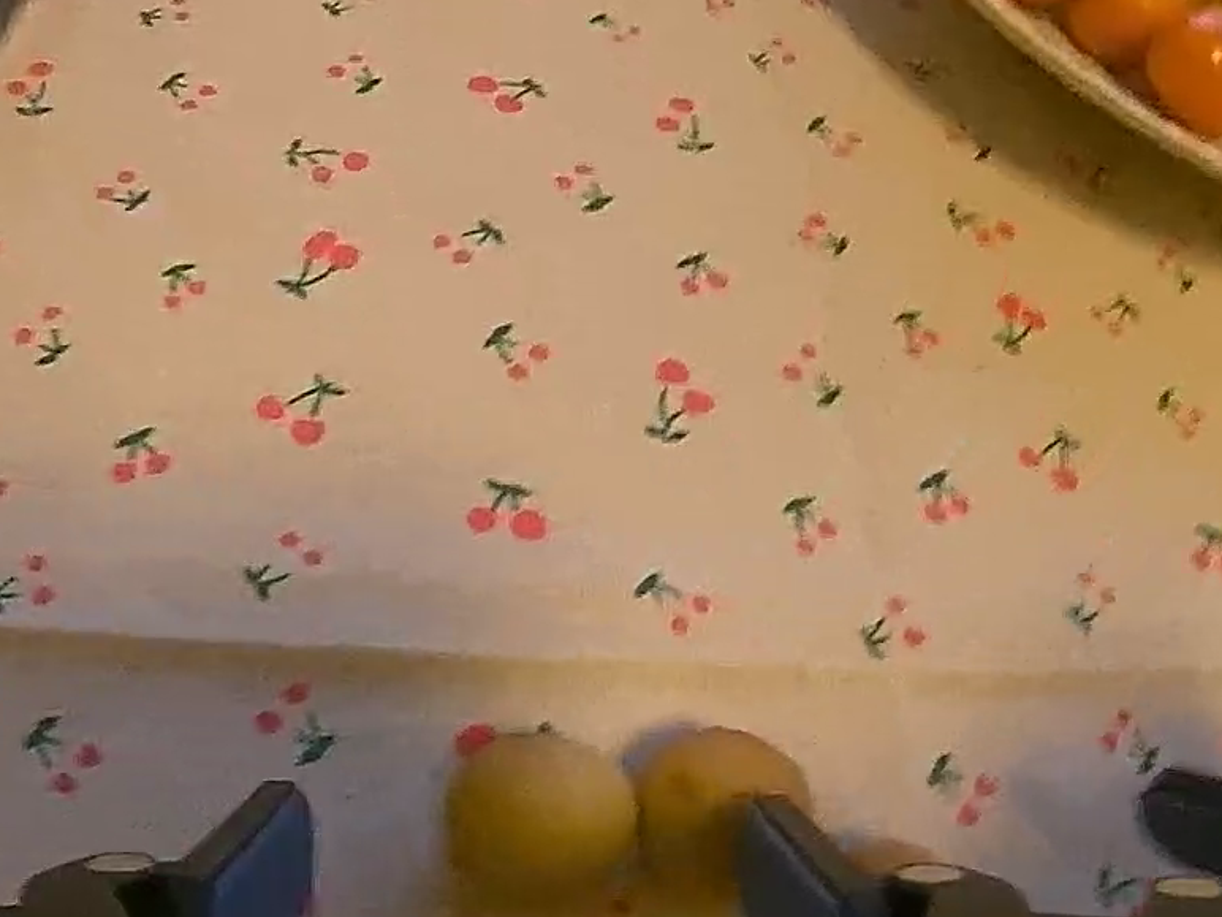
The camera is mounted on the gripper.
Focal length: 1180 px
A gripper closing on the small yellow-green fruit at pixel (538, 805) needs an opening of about 1.1 in.
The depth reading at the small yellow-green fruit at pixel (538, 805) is 6.6 in.
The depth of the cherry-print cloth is 9.4 in.
